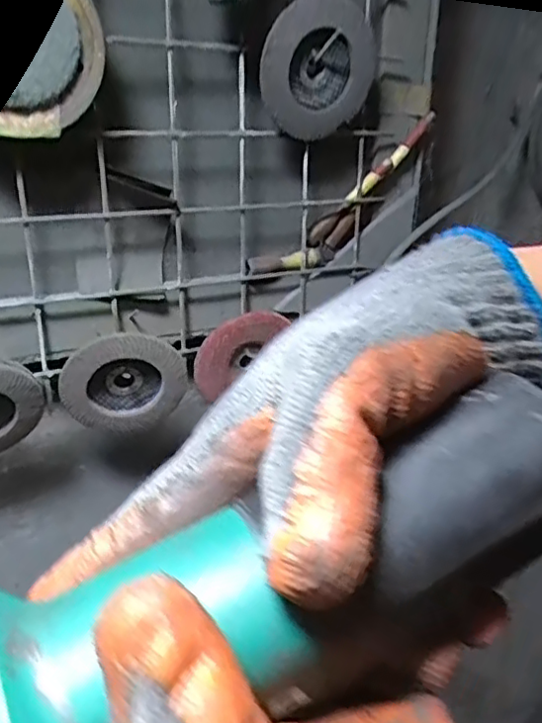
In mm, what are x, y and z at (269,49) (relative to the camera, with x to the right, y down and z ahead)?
(-1, -210, 425)

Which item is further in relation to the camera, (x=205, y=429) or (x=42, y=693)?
(x=205, y=429)

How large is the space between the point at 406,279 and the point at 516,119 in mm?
589

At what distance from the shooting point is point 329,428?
15.2 centimetres

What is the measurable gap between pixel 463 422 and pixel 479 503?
2.5 centimetres

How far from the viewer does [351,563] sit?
14.0 cm

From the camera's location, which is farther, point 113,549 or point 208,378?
point 208,378

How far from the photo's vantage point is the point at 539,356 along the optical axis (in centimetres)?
22.4

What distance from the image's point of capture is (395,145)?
526 mm

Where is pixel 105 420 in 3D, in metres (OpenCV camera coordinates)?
(-0.127, 0.046, 0.474)

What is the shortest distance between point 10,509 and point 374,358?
0.45m

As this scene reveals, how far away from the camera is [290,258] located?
509 millimetres

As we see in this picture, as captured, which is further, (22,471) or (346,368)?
(22,471)

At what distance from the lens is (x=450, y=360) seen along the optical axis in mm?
181

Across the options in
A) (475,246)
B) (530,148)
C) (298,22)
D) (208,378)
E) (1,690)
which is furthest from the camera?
(530,148)

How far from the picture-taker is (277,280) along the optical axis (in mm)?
513

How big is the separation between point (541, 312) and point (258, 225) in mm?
315

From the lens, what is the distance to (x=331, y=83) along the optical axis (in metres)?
0.46

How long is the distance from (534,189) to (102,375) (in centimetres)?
54.8

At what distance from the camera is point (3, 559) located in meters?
0.53

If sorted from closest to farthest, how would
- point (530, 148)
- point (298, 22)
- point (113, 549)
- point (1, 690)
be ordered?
point (1, 690)
point (113, 549)
point (298, 22)
point (530, 148)

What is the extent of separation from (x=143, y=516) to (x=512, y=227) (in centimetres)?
70.3

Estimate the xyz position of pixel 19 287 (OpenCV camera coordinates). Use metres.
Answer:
(-0.173, -0.051, 0.426)
